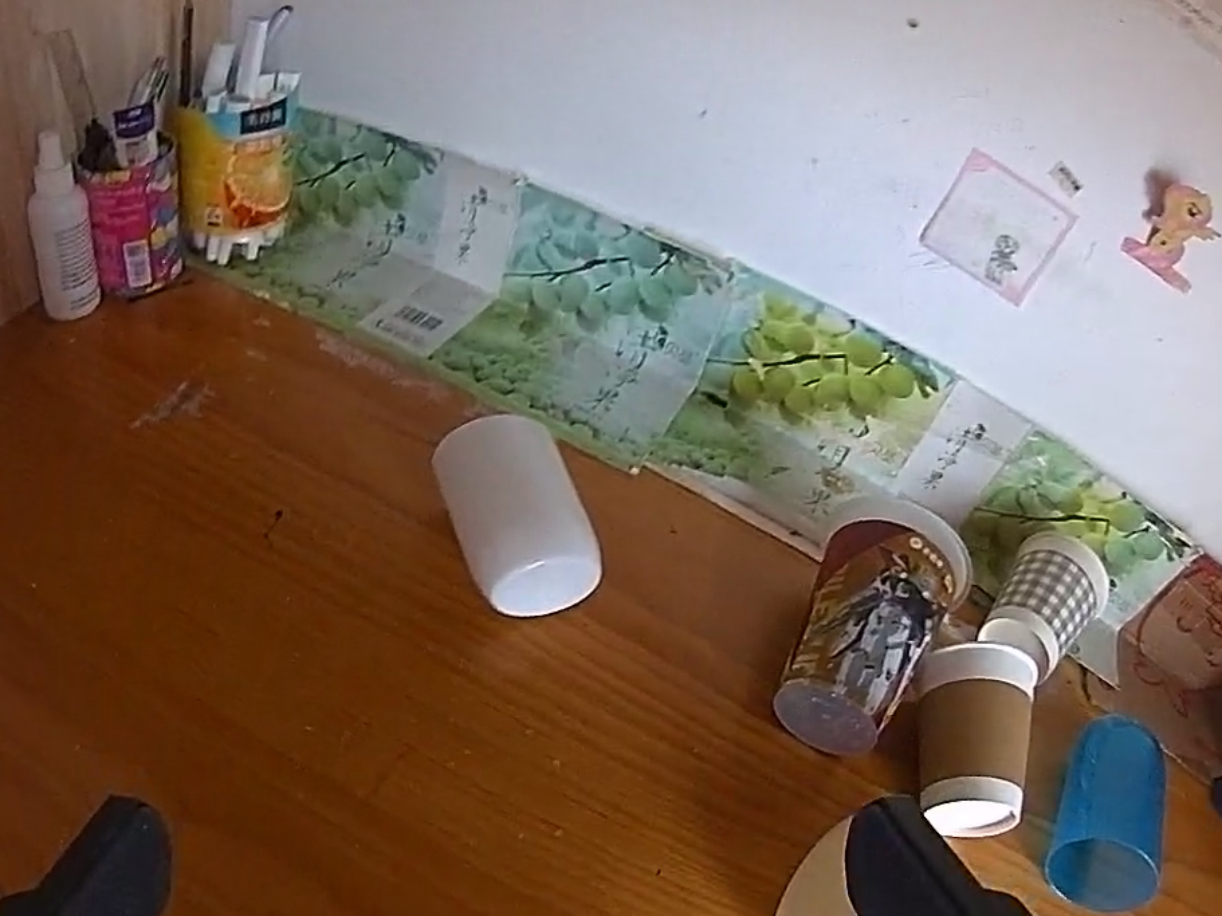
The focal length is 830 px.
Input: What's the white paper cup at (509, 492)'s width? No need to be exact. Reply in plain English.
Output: From the image, the width of the white paper cup at (509, 492) is estimated at 6 cm.
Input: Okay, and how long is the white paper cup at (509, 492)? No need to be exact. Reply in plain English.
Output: In real life, the white paper cup at (509, 492) is about 10 cm long.
